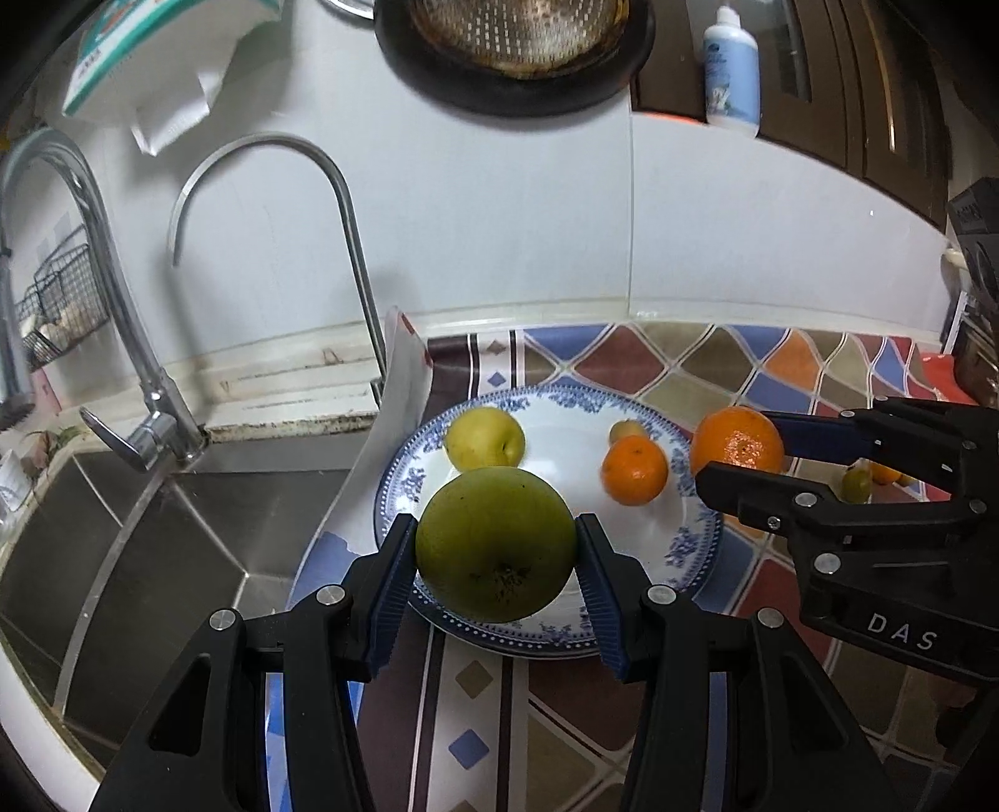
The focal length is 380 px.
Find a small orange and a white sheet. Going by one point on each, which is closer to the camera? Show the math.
Small orange: at (635, 470), depth: about 20.9 cm
White sheet: at (399, 400), depth: about 27.6 cm
Depths: 20.9 < 27.6
Closer to the camera: small orange
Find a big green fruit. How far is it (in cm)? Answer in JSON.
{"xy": [496, 543], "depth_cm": 9.4}
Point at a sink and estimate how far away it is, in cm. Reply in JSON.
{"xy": [187, 531], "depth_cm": 25.7}
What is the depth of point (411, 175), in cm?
27.1
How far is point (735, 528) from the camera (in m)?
0.199
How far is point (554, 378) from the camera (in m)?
0.348
